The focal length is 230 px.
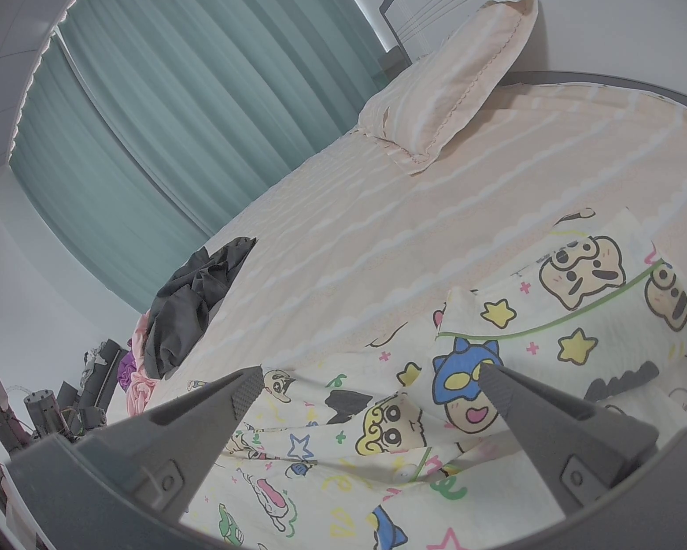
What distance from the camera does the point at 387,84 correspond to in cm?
116.9

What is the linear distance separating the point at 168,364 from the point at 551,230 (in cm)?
62.6

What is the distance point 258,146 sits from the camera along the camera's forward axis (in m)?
1.30

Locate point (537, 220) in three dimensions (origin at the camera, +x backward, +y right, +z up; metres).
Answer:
(-0.158, 0.173, 0.046)

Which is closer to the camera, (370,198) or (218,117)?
(370,198)

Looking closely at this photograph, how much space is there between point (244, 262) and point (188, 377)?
288 millimetres

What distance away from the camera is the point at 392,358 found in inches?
6.11

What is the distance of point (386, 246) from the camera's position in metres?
0.26

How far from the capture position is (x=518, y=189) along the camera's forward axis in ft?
0.63

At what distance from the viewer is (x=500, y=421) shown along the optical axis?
8.5 centimetres

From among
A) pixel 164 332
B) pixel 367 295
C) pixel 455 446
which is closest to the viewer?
pixel 455 446

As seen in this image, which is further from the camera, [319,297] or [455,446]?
[319,297]

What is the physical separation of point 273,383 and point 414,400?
12.9 centimetres

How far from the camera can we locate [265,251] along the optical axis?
50.7 centimetres

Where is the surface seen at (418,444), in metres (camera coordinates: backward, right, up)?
(-0.103, 0.038, -0.092)

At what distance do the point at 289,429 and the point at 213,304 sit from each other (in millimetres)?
424

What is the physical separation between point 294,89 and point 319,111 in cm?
20.2

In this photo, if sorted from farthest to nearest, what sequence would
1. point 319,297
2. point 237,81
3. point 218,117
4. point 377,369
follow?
point 218,117 → point 237,81 → point 319,297 → point 377,369

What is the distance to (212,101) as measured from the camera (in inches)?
42.28

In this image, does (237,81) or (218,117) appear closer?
(237,81)

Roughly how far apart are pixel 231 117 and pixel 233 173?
368mm

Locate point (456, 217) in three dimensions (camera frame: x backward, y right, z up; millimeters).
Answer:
(-223, 122, 61)

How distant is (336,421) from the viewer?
5.67 inches
